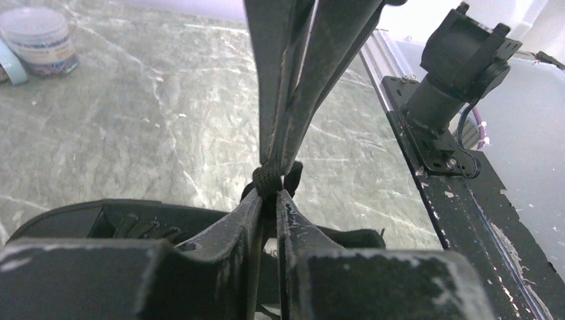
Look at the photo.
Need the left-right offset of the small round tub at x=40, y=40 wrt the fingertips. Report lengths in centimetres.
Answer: 25.8 left
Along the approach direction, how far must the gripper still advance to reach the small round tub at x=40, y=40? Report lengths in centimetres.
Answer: 21.4
